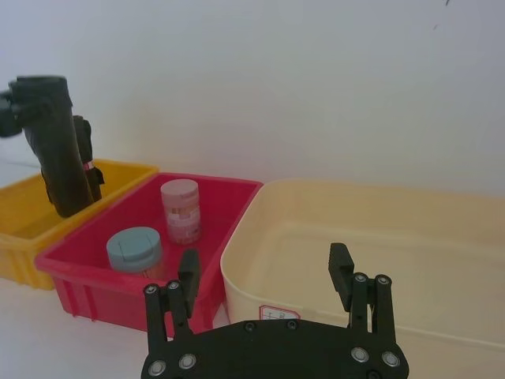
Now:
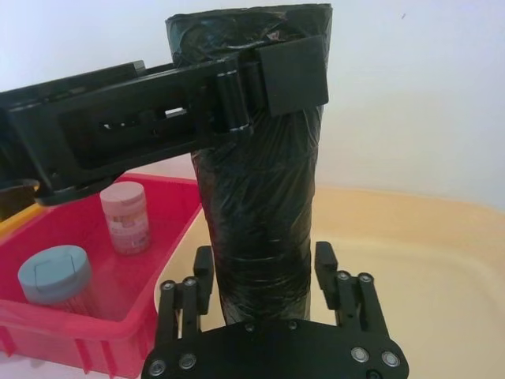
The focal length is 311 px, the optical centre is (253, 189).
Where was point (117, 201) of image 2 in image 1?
[177, 194]
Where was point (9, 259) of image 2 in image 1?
[89, 241]
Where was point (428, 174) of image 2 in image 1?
[461, 174]
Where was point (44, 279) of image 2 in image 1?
[128, 251]
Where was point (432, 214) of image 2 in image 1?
[467, 210]
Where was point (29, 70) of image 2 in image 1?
[94, 86]
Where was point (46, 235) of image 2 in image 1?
[115, 224]
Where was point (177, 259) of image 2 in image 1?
[235, 241]
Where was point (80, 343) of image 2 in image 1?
hidden
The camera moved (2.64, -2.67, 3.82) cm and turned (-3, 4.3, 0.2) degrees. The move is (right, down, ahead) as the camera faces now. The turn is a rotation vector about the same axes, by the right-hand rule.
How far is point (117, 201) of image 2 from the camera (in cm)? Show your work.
In image 1: (177, 194)
Lens distortion: small
Without the rotation = (177, 194) rotated by (3, -4.3, -0.2) degrees = (152, 178)
Parallax in x = 152 - 117 = 35 px
Pixels from centre = 152 - 253 = -101 px
Depth = (focal length * move right - pixels from centre * move ahead) / parallax = (311 * 2.64 - (-101) * 3.82) / 35 = (821.04 - (-385.82)) / 35 = 1206.86 / 35 = 34.5 cm
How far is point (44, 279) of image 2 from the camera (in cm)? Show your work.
In image 1: (128, 251)
Lens distortion: small
Without the rotation = (128, 251) rotated by (3, -4.3, -0.2) degrees = (102, 237)
Parallax in x = 102 - 44 = 58 px
Pixels from centre = 102 - 253 = -151 px
Depth = (focal length * move right - pixels from centre * move ahead) / parallax = (311 * 2.64 - (-151) * 3.82) / 58 = (821.04 - (-576.82)) / 58 = 1397.86 / 58 = 24.1 cm
